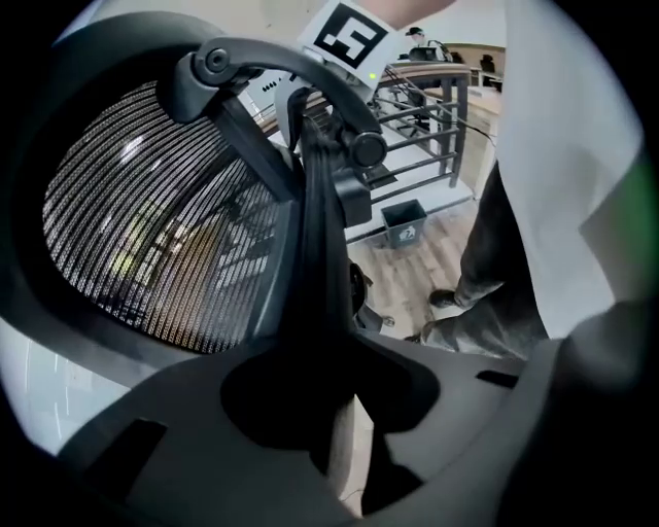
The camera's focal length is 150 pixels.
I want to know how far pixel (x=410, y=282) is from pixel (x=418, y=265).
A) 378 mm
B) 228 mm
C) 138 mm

C

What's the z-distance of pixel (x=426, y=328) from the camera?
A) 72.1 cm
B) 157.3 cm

A

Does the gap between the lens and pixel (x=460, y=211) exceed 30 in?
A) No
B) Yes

B

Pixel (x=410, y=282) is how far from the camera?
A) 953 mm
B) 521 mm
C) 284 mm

A

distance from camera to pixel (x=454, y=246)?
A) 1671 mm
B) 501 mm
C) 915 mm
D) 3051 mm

C

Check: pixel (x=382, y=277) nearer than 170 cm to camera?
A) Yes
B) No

A

